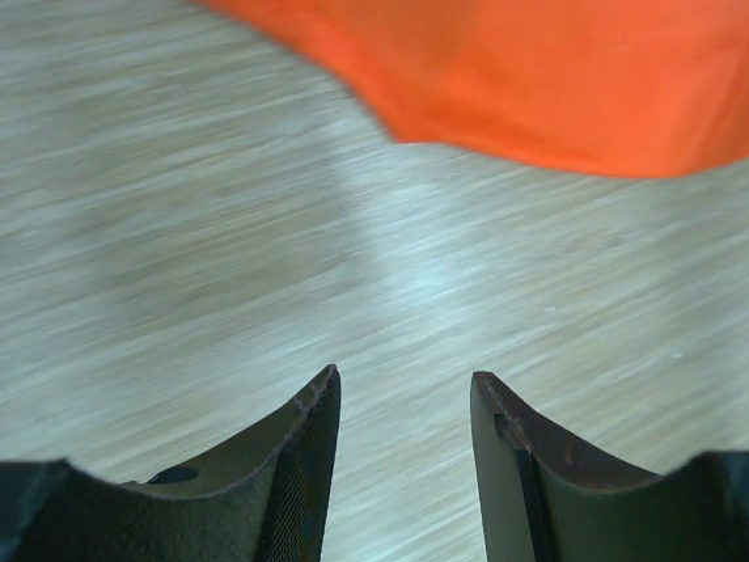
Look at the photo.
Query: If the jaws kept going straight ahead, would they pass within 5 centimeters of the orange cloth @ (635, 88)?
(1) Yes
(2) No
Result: (2)
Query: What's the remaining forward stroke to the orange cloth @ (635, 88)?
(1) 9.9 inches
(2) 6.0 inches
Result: (2)
